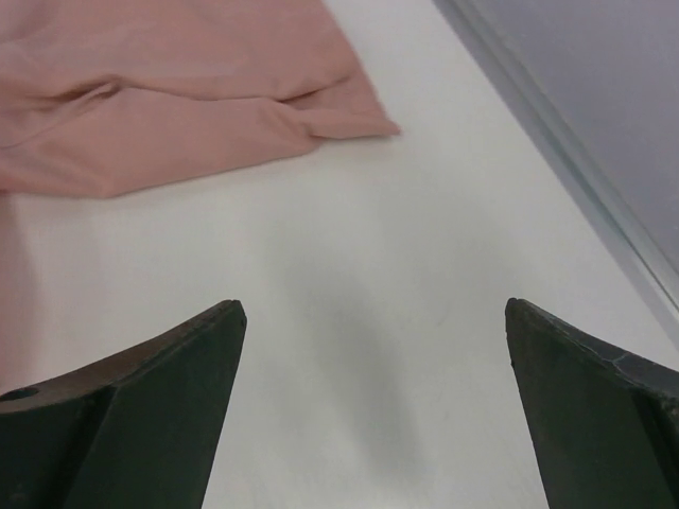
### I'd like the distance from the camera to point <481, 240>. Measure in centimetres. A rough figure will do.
30 cm, roughly.

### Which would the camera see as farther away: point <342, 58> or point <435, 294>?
The farther one is point <342, 58>.

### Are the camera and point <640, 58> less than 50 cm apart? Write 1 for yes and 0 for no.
1

